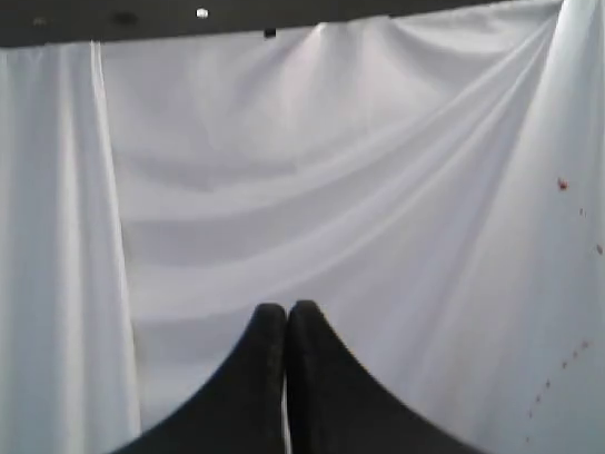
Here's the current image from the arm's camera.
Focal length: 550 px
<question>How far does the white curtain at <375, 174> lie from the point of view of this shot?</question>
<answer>About 0.886 metres</answer>
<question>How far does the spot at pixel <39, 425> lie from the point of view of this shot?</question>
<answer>About 0.797 metres</answer>
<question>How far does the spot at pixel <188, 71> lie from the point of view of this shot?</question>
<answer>About 0.873 metres</answer>
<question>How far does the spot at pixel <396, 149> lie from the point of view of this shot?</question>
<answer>About 0.882 metres</answer>
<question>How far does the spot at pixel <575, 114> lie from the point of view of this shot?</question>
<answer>About 0.850 metres</answer>
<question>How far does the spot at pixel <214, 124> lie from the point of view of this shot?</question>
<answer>About 0.862 metres</answer>
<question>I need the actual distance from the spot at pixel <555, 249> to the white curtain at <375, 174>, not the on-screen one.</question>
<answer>About 0.308 metres</answer>
